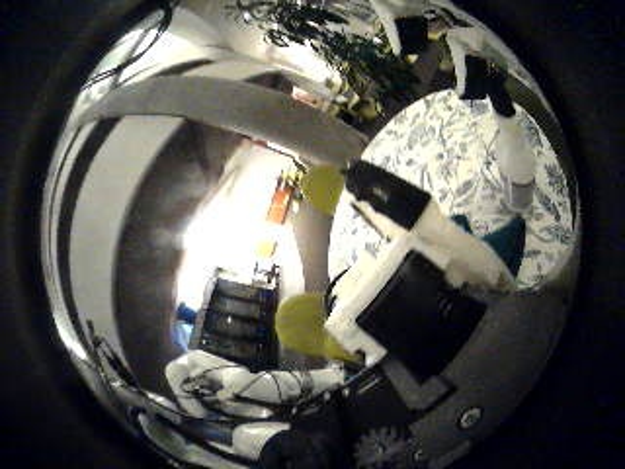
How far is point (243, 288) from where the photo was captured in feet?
11.919

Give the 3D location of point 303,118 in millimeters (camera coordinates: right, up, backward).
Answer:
(-83, 1206, -1364)

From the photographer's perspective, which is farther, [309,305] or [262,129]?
[262,129]

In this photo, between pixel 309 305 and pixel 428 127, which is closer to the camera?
pixel 428 127

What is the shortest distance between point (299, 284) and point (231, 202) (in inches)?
138.70

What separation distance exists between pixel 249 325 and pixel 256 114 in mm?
4201

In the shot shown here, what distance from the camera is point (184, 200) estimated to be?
1855 millimetres

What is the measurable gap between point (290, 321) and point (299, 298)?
0.619 ft

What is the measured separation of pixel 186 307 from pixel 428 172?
4.582m

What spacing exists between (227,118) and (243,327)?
13.571 feet

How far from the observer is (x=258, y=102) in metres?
1.196

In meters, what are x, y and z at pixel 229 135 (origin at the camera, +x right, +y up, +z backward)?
(-1.476, 1.710, -2.188)

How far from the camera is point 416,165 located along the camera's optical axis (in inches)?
15.26

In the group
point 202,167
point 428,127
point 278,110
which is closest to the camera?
point 428,127

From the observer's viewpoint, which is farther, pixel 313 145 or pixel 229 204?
pixel 229 204

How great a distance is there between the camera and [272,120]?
131.6 cm

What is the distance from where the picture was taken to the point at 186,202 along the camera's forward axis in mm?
1925

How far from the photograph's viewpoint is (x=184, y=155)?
4.592 feet

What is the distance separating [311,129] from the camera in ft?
4.690

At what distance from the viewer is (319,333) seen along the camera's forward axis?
0.974m

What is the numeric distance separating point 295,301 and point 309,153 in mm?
1540

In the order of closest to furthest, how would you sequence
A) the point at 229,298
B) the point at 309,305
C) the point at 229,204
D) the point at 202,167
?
the point at 309,305, the point at 202,167, the point at 229,298, the point at 229,204

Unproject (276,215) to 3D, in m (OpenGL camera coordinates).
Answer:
(-1.220, 0.512, -5.113)
